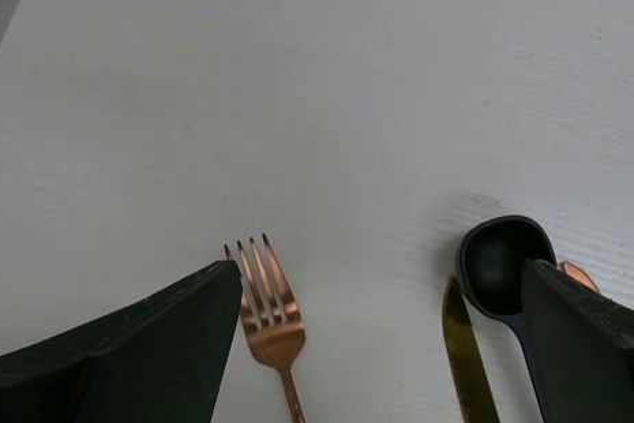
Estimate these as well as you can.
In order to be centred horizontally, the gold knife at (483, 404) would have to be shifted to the left.
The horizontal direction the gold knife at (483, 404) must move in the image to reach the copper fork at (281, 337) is left.
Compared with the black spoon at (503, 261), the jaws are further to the left in the image.
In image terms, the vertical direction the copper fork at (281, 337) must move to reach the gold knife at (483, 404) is down.
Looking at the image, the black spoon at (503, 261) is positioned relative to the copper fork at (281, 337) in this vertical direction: up.
